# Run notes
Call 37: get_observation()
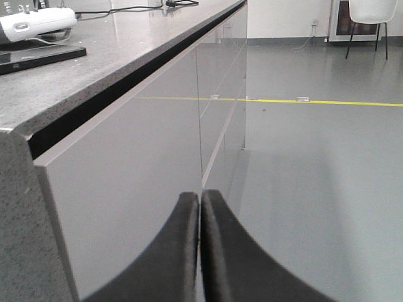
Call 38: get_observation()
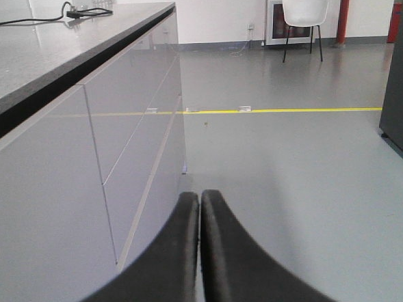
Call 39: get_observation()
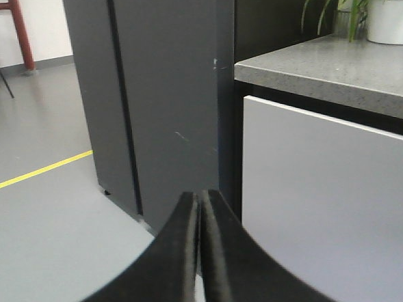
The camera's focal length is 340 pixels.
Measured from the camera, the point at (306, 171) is seventy-two centimetres away.
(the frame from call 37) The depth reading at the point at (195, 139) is eighty-six centimetres.
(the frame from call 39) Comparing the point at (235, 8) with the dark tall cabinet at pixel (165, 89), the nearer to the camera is the point at (235, 8).
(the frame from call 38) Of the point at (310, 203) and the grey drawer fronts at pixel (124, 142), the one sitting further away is the point at (310, 203).
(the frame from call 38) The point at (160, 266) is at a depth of six centimetres.
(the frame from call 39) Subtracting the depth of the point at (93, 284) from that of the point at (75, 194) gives fifty-one centimetres.
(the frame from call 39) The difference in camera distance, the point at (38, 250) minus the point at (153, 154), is eighteen centimetres.
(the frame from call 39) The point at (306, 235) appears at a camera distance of seventy-nine centimetres.
